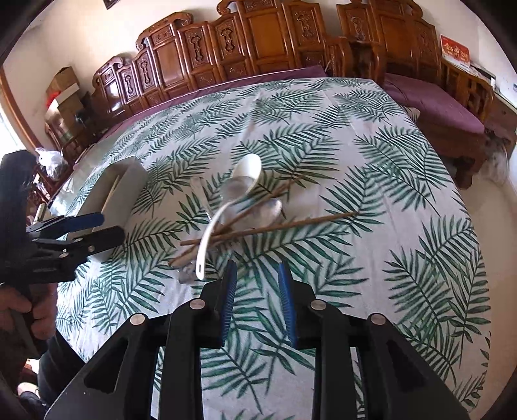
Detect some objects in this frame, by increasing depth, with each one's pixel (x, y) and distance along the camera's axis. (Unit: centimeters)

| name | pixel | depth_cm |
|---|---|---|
| wooden chopstick | [232, 236] | 22.8 |
| wooden chopstick | [187, 255] | 22.8 |
| metal spoon | [265, 215] | 23.4 |
| metal spoon | [234, 189] | 25.4 |
| white spoon | [246, 174] | 26.6 |
| white box | [118, 209] | 27.8 |
| purple seat cushion | [315, 71] | 82.5 |

